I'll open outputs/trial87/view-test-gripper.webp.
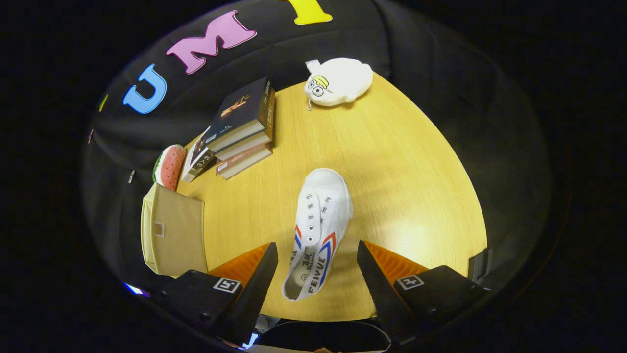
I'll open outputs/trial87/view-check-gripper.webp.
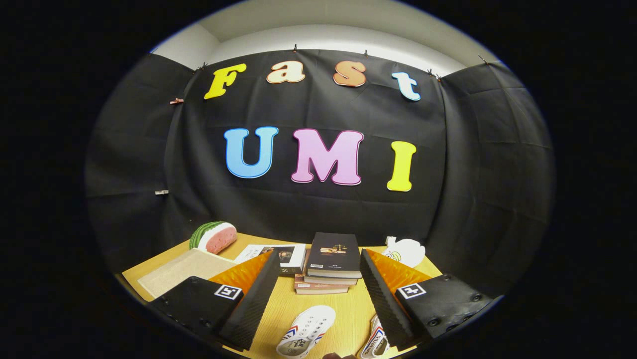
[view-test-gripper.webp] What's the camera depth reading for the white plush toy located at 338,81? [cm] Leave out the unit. 31.0
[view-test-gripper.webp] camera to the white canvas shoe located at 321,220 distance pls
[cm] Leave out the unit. 22.4
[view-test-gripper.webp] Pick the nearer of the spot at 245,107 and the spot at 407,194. spot at 407,194
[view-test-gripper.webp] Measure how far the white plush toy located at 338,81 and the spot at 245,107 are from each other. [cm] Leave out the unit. 23.8
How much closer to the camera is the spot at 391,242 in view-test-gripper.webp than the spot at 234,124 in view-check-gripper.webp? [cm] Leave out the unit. 58.9
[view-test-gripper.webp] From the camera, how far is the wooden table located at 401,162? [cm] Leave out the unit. 27.2
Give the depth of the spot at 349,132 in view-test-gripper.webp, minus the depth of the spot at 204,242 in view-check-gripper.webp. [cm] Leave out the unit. -15.1
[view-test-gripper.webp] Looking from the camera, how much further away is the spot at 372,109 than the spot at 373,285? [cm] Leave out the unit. 25.1
